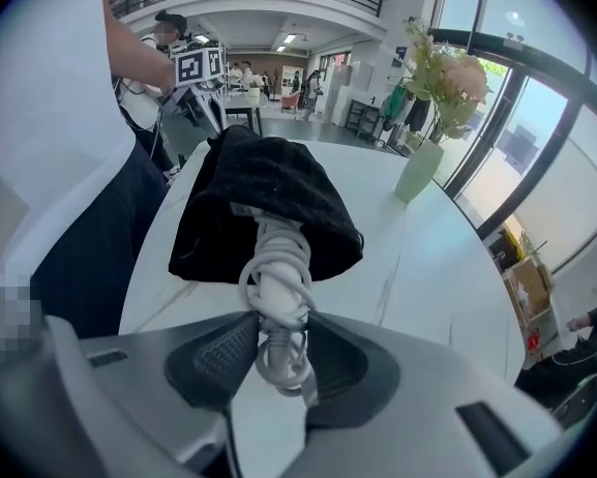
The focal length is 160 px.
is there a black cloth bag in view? yes, there is
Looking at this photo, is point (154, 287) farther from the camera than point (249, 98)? No.
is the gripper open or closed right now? It's closed around the white coiled cord.
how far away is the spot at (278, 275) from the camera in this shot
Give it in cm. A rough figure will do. 10 centimetres.
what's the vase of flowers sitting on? the white table
